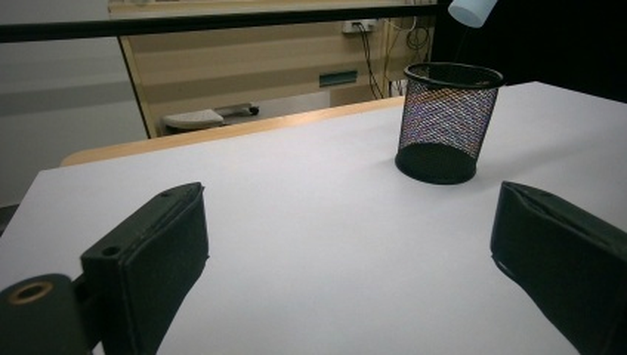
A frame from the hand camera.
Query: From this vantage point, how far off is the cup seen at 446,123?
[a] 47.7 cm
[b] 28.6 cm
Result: [b]
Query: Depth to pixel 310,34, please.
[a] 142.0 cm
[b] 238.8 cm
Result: [a]
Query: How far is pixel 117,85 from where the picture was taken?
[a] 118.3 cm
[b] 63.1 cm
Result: [a]
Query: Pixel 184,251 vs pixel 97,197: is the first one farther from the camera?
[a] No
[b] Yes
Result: [a]
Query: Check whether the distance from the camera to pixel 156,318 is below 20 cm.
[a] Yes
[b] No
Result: [a]
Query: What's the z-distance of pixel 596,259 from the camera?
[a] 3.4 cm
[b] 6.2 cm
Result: [b]
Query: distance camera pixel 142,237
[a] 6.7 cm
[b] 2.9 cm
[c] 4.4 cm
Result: [a]
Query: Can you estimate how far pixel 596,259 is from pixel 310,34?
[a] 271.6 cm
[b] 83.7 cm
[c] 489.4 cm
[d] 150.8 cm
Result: [d]
